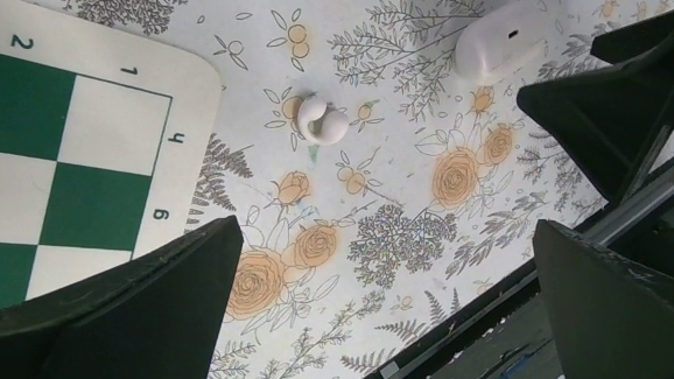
Query: Relative to where the hand is now, is the white earbud at <311, 113> left or right?
Result: left
Query: Does the chessboard at <54, 109> lie on the left-hand or right-hand side of the gripper?
Result: left
Query: How far must I push the gripper forward so the fingertips line up with the white earbud at <311, 113>? (Unit: mm) Leave out the unit.
Result: 104
